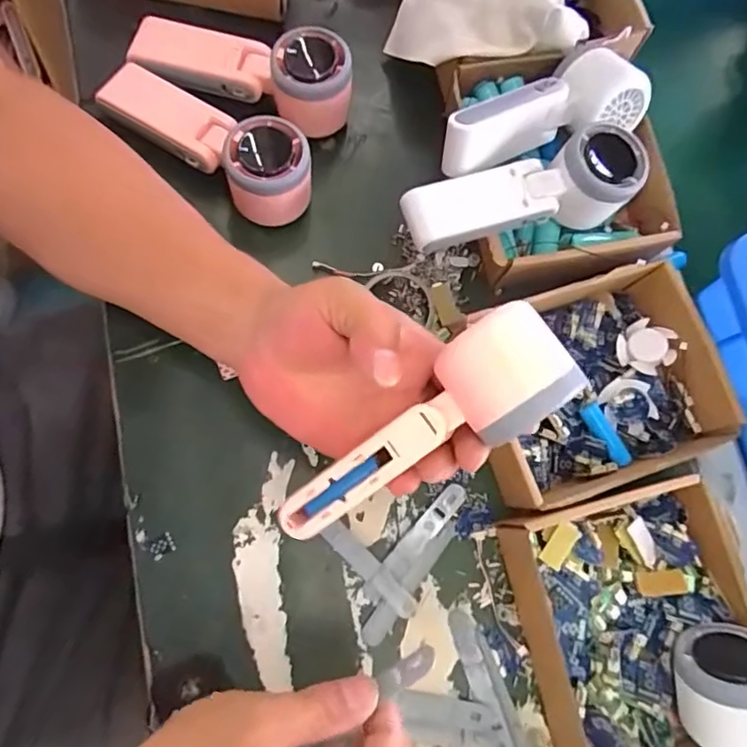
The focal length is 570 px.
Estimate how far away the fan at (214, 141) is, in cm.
40.9
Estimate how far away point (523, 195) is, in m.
0.379
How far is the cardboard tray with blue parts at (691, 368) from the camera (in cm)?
40.8
